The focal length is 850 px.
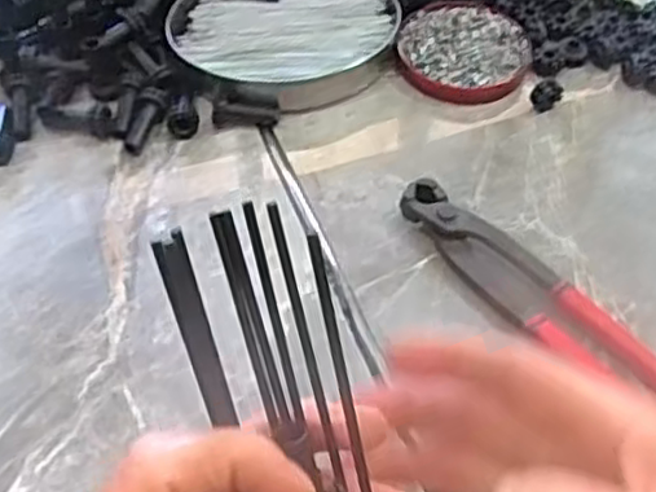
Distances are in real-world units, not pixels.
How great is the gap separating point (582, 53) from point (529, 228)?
138 mm

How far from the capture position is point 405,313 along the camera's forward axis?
1.359 feet

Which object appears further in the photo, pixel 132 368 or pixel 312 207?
pixel 312 207

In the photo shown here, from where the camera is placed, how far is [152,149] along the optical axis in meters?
0.477

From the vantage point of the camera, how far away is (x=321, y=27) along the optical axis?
51.5 cm

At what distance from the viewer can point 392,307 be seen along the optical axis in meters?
0.416

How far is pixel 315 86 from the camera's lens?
1.628 feet

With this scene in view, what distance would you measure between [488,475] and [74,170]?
0.951 ft

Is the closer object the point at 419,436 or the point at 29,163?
the point at 419,436

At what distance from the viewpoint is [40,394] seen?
386 mm

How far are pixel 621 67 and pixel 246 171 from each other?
0.783 ft

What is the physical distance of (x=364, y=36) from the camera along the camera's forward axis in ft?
1.671

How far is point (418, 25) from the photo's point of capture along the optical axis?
0.526 meters

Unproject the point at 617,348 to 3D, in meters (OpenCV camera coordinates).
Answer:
(0.136, 0.048, 0.388)

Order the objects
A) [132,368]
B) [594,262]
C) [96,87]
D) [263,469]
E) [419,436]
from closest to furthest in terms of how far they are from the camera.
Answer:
[263,469]
[419,436]
[132,368]
[594,262]
[96,87]

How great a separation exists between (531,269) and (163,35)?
254 millimetres

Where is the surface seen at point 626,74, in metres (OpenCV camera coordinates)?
(0.184, -0.105, 0.511)

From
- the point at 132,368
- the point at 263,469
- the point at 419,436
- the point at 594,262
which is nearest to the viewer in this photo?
the point at 263,469

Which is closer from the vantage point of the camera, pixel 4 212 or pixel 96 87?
pixel 4 212

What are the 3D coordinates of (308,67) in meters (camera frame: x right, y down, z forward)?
(-0.011, -0.104, 0.497)

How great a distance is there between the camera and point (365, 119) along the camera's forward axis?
496 mm

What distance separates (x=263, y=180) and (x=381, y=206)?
0.221 ft

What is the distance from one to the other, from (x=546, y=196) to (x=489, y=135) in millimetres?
53
